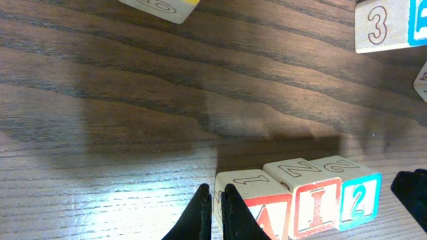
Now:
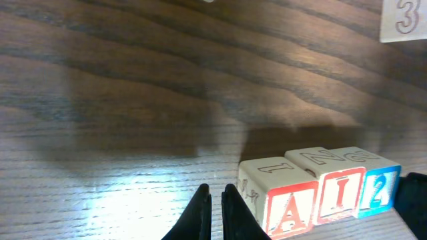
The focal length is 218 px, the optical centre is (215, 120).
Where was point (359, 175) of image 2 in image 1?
[335, 186]
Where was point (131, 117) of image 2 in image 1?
[107, 135]
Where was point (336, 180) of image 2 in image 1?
[310, 192]
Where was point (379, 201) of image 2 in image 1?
[362, 211]
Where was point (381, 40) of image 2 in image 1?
[357, 51]
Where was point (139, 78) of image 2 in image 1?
[113, 97]
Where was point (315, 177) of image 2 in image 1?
[289, 189]
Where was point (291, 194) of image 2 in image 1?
[263, 206]
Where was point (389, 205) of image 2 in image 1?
[373, 214]
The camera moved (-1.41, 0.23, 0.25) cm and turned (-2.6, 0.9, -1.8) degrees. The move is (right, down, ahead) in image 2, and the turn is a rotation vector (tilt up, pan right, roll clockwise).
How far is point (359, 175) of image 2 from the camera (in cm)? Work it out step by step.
Same point in image 1: (335, 186)
Lens distortion: small
Without the rotation = (335, 186) rotated by (2.6, -0.9, 1.8) degrees = (327, 178)
Shift in x = 327 - 359 = -32 px
Pixels from centre = 327 - 215 = 112 px
Depth = (focal length × move right - pixels from centre × move ahead) / shift = (218 × (-1.41) - 112 × 0.25) / (-32) = (-307.38 - 28) / (-32) = -335.38 / (-32) = 10.5 cm
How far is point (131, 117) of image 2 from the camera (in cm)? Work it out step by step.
Same point in image 1: (107, 135)
Lens distortion: small
Without the rotation = (107, 135) rotated by (2.6, -0.9, 1.8) degrees = (103, 122)
Shift in x = 103 - 131 = -28 px
Pixels from centre = 103 - 215 = -112 px
Depth = (focal length × move right - pixels from centre × move ahead) / shift = (218 × (-1.41) - (-112) × 0.25) / (-28) = (-307.38 - (-28)) / (-28) = -279.38 / (-28) = 10.0 cm
